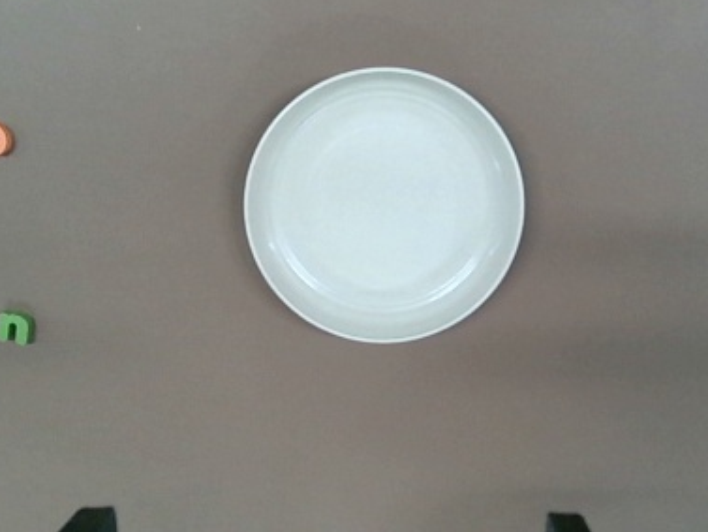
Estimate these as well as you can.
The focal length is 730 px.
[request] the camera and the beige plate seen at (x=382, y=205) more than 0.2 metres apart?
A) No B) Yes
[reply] B
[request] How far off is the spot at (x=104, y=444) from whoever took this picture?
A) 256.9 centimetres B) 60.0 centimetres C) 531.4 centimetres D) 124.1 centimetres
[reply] B
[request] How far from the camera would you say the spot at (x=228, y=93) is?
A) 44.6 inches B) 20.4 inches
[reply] B
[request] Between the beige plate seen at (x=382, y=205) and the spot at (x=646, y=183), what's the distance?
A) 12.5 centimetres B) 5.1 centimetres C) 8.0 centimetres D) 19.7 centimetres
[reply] D
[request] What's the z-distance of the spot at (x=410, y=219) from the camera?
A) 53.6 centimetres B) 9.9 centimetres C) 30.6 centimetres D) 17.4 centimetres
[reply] A
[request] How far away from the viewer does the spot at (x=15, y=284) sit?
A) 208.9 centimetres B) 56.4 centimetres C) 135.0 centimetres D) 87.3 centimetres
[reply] B
